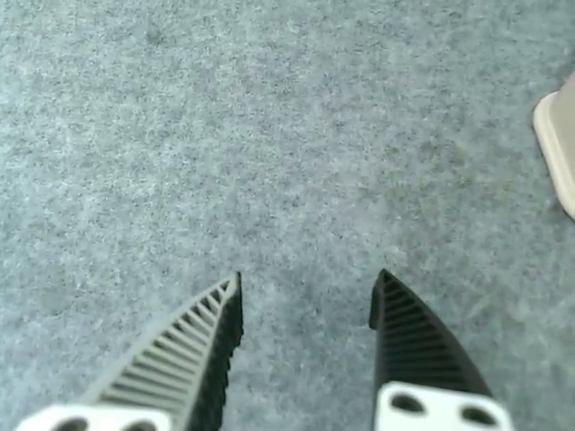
Query: Give me the direct distance from point (4,392) to point (170,282). (Unit: centimetres)
Result: 8.0 cm
Query: Depth estimate for point (203,242), please. (Unit: centimetres)
Result: 18.2 cm
Query: Point (213,149) and point (115,39): distance, in centimetres?
Result: 9.1 cm
Query: From the camera, how far is point (250,131), in centimetres?
Result: 19.9 cm
Query: How much distance separates the camera from point (213,149), in centimetres?
Result: 19.7 cm
Query: Straight-line distance, point (561,337) to point (250,131), in centimetres?
Result: 16.0 cm
Query: Would you say point (170,282) or point (115,39) is farther from the camera?
Result: point (115,39)
Query: Point (561,337) — depth, in centimetres?
Result: 16.0 cm
